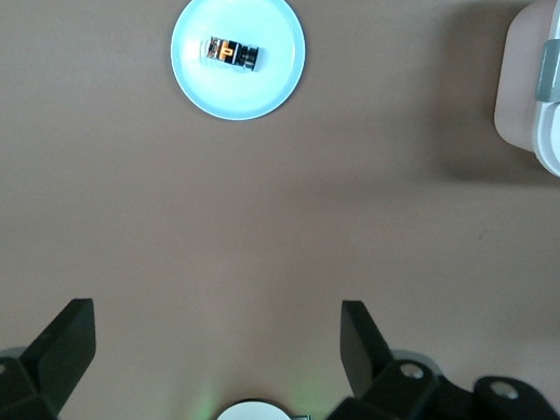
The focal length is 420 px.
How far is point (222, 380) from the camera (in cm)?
70.4
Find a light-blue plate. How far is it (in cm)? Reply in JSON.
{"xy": [244, 13], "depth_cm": 57.5}
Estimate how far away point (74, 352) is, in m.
0.13
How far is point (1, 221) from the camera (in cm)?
66.0
